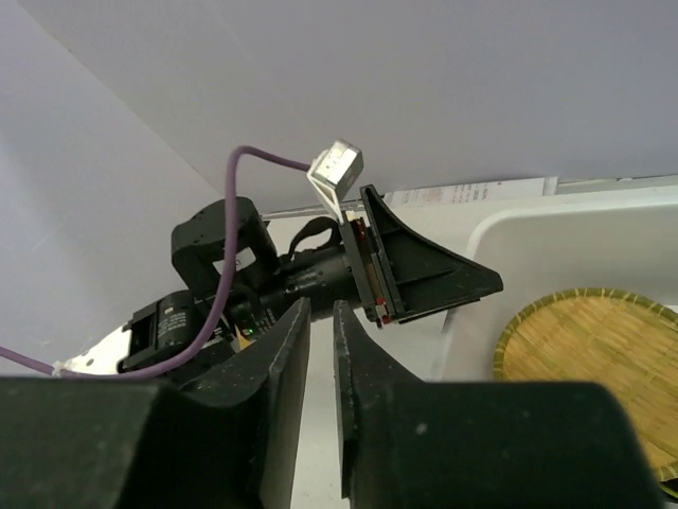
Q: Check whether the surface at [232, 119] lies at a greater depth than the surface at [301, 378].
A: yes
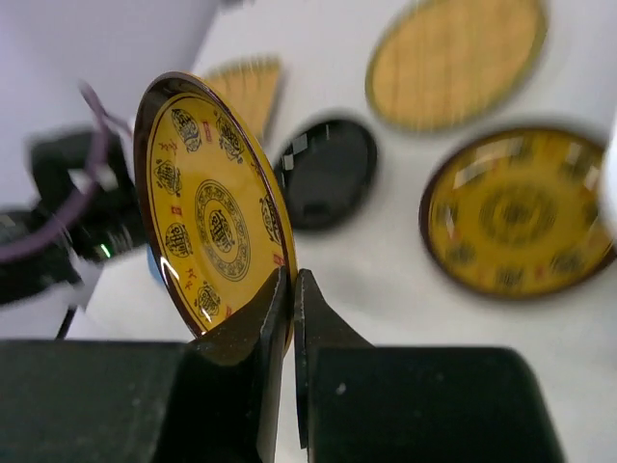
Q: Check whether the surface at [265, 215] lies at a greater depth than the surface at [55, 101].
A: no
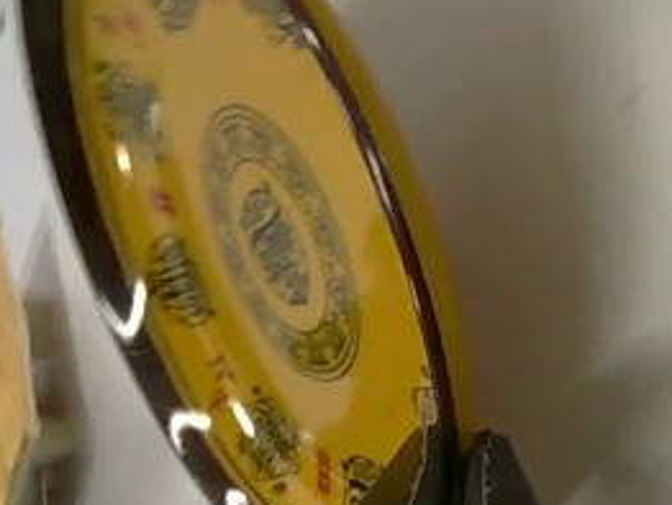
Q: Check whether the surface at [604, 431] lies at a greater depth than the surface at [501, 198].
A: no
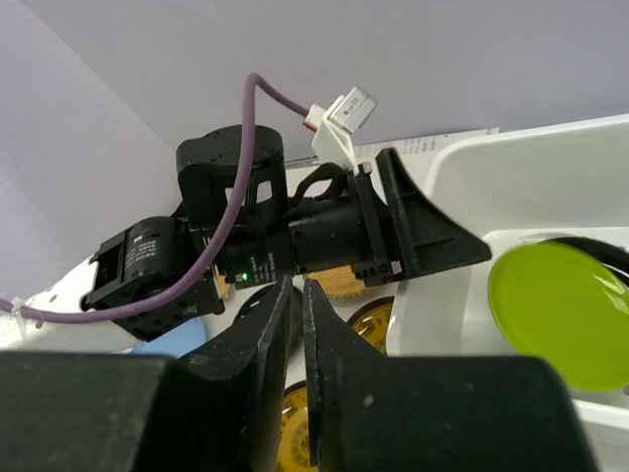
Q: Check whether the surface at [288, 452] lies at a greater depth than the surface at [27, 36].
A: no
